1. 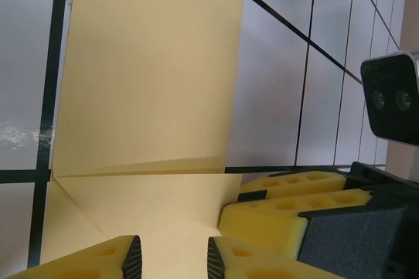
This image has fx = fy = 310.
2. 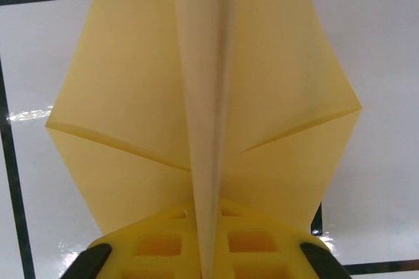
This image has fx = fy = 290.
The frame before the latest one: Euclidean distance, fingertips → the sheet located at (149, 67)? approximately 7.1 centimetres
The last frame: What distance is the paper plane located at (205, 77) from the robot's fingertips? approximately 4.4 centimetres
